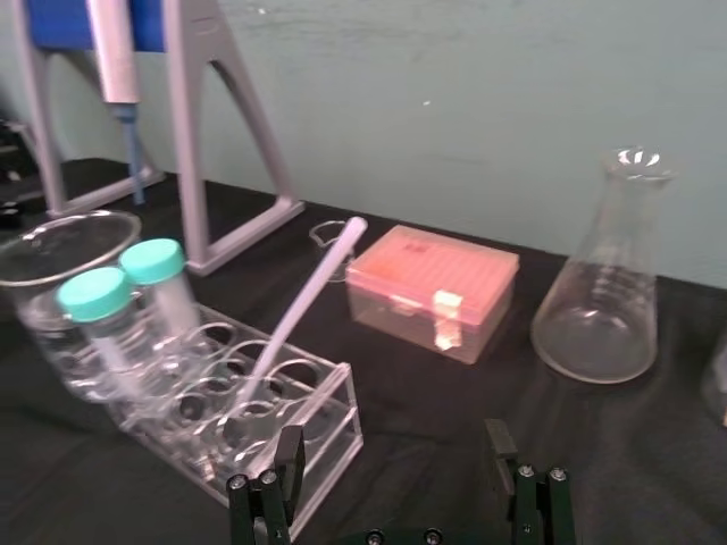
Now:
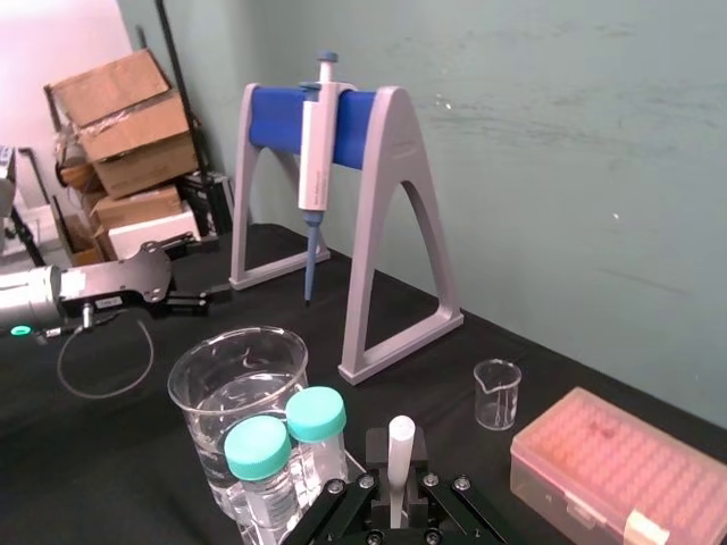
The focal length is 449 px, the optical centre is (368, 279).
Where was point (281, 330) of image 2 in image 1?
[108, 213]
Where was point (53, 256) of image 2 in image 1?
out of view
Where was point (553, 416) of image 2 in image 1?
[379, 248]
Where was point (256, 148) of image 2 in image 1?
[42, 52]
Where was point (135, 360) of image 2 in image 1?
out of view
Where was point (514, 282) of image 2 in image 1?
[353, 184]
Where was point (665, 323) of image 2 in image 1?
[477, 193]
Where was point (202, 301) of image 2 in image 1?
[11, 210]
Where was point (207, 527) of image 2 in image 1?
[70, 417]
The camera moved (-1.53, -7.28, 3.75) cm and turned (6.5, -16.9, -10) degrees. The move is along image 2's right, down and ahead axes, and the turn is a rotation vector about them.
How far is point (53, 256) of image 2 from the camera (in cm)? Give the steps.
In image 1: out of view, so can't triangulate
Depth ≈ 113.3 cm
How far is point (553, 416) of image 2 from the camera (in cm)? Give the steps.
In image 1: (379, 248)
Lens distortion: small
With the camera's turn undone = (379, 248) rotated by (-6.5, 16.9, 10) degrees = (517, 313)
Parallax in y = 313 − 416 = -103 px
Pixels from centre = 313 − 279 = 34 px
Depth = (focal length × move down − pixels from centre × move ahead) / parallax = (449 × (-7.28) − 34 × 3.75) / (-103) = (-3268.72 − 127.5) / (-103) = -3396.22 / (-103) = 33.0 cm
